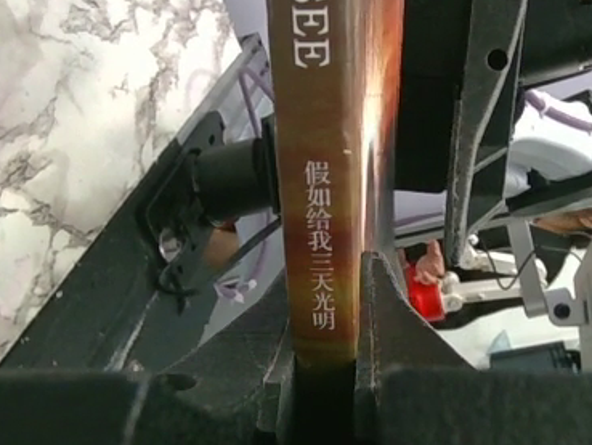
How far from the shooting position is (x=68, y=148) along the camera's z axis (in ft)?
1.29

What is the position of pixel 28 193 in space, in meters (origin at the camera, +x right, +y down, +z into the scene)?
(-0.142, -0.016, 0.351)

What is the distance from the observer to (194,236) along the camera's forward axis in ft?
1.67

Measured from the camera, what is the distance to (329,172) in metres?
0.08

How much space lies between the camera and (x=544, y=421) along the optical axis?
0.104ft

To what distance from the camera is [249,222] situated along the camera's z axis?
24.82 inches

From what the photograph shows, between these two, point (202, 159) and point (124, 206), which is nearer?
point (124, 206)

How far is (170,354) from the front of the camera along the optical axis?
455mm

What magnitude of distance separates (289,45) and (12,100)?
0.32 m

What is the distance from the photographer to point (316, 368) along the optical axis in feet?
0.30

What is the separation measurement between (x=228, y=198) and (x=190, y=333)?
0.11 m

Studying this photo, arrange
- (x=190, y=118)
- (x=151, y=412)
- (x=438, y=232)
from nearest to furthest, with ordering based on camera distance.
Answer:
(x=151, y=412) < (x=190, y=118) < (x=438, y=232)

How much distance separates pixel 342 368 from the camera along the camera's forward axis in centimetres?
8.0

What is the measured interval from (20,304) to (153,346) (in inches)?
4.79

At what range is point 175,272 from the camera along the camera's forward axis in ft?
1.55

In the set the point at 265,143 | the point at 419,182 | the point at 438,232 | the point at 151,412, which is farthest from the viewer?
the point at 438,232

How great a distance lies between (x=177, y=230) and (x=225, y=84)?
232 mm

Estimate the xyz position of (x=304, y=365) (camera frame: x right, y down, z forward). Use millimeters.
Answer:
(1, 20, 92)

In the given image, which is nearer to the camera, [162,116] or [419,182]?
[419,182]

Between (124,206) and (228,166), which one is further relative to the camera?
(228,166)

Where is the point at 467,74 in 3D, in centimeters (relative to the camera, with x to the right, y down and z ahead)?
(6.4, -5.5, 22.5)

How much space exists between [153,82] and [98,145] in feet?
0.36

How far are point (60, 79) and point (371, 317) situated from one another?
0.35 metres
